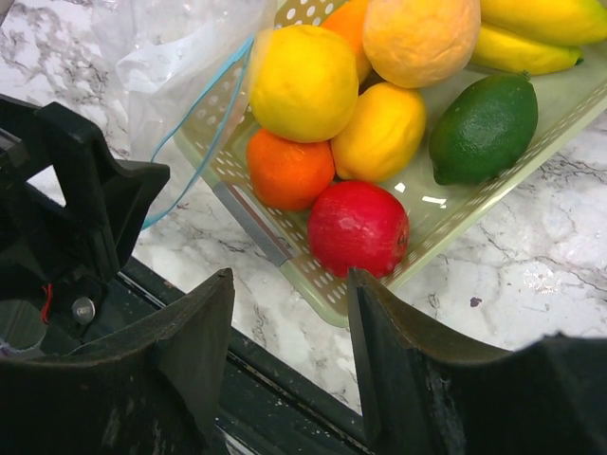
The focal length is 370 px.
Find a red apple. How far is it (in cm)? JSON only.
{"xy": [358, 223], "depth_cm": 25.8}
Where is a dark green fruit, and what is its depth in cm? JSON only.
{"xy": [486, 130], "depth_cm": 24.9}
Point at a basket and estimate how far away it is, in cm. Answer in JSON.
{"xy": [572, 97], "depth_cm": 28.7}
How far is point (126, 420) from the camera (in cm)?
6.1
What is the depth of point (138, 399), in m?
0.065
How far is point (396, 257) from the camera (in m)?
0.272
